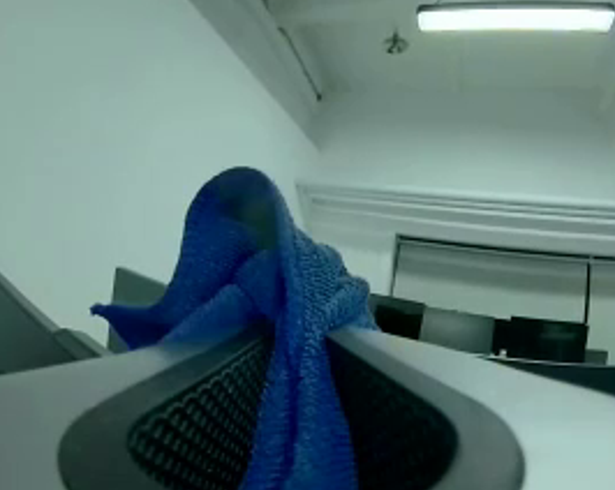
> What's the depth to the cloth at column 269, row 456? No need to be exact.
0.1 meters
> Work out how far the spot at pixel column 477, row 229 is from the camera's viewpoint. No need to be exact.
2.7 meters
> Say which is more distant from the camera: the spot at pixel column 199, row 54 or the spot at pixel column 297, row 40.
The spot at pixel column 297, row 40
